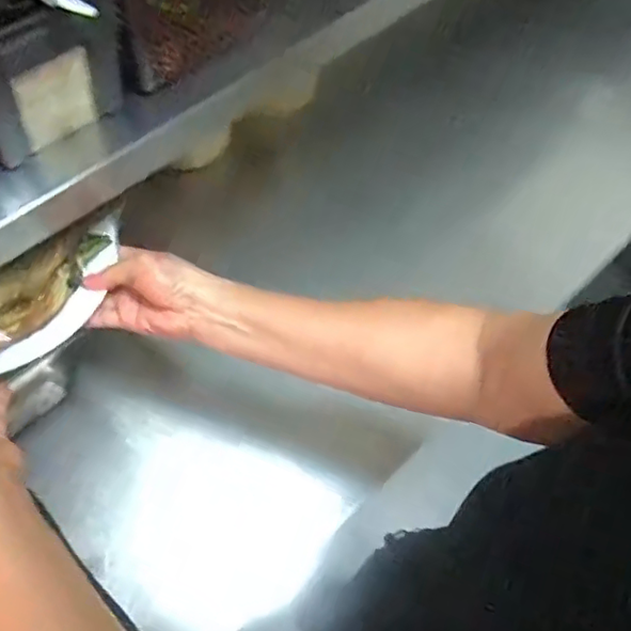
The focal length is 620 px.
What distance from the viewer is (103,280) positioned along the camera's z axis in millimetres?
515

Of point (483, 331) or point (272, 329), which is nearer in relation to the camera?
point (483, 331)

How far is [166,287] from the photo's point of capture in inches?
19.64

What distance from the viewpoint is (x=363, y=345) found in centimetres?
47.3

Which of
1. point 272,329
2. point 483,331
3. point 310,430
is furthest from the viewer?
point 310,430

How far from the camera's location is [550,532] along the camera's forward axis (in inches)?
29.14

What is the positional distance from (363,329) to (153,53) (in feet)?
0.895

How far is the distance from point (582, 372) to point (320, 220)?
2.952 feet

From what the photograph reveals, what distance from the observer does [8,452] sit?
1.328ft

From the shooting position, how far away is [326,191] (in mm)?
1551

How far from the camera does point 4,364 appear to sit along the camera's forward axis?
1.541ft

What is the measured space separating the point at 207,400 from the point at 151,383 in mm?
69

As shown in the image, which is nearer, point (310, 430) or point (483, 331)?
point (483, 331)

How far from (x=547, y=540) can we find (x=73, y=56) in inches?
27.28

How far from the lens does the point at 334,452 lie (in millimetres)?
733

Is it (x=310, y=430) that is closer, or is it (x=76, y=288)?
(x=76, y=288)

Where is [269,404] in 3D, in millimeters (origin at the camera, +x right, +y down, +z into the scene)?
(-60, 102, 719)

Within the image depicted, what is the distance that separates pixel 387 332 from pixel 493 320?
74 millimetres

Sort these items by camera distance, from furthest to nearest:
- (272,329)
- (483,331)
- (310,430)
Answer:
(310,430) → (272,329) → (483,331)

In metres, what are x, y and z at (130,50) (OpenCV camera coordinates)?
(-0.148, -0.207, 0.467)

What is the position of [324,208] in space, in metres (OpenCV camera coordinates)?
(0.006, -0.267, 1.560)

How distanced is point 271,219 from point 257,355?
1.069 m

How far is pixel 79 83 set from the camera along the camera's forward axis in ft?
1.468
